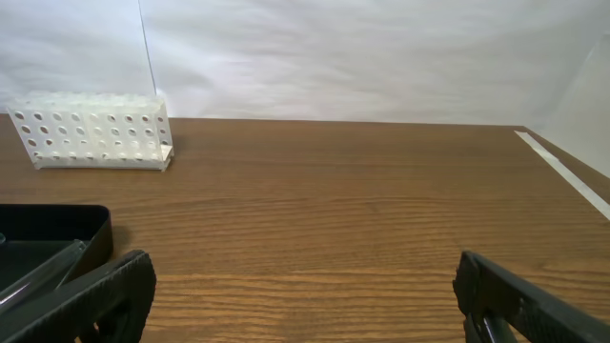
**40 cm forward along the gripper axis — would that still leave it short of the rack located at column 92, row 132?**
Nope

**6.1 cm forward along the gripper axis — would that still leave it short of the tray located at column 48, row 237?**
Yep

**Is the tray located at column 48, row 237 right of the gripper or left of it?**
Left

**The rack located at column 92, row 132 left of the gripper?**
Yep

